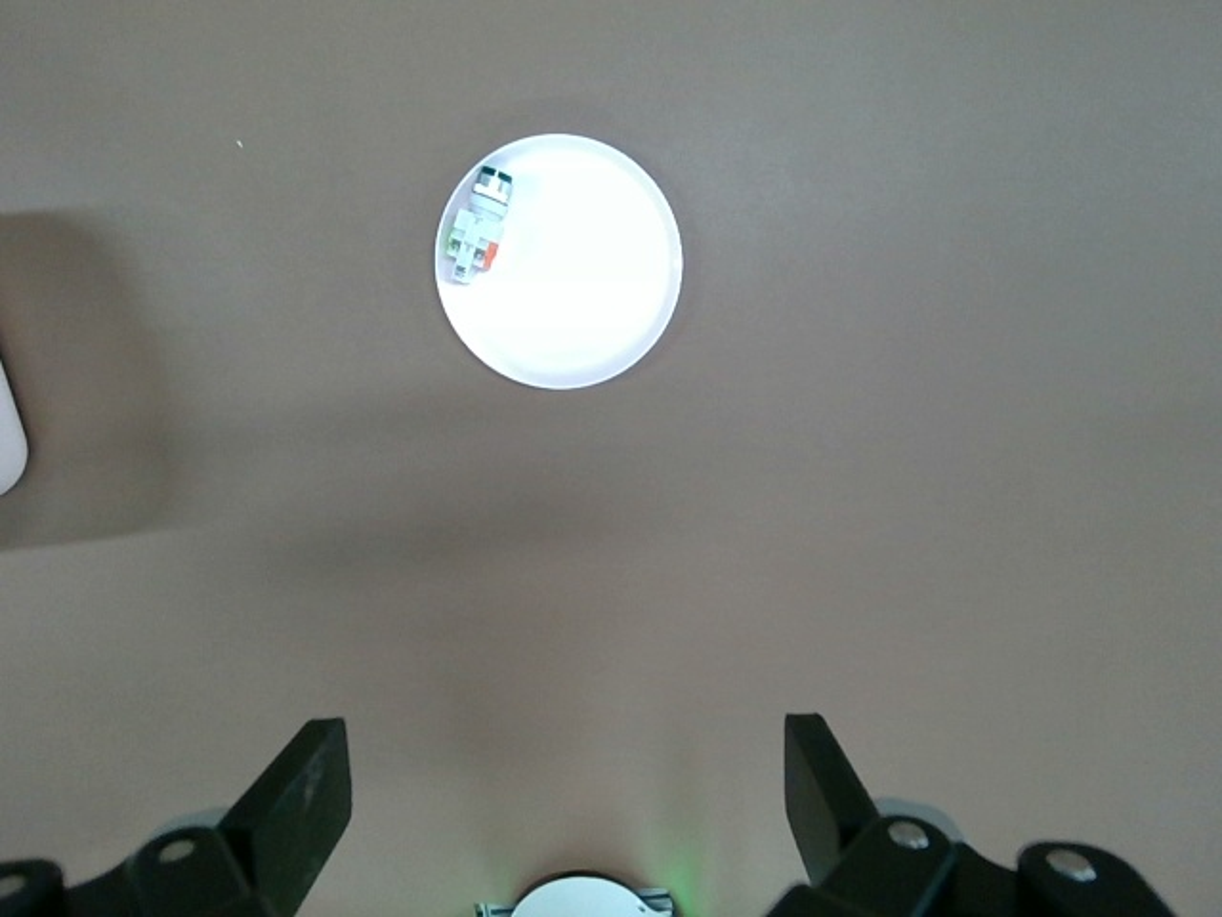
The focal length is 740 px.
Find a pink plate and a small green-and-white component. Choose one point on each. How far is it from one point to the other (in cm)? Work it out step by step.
Pink plate: pixel (590, 270), depth ≈ 56.6 cm
Small green-and-white component: pixel (474, 230), depth ≈ 52.5 cm
Difference in the image plane ≈ 8.3 cm
Depth difference = 56.6 - 52.5 = 4.1 cm
Total distance = √(difference in the image plane² + depth difference²) = √(8.3² + 4.1²) = 9.3 cm
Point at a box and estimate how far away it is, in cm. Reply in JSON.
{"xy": [10, 430], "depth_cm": 56.5}
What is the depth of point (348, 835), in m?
0.685
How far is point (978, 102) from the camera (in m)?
0.544
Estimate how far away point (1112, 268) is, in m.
0.574
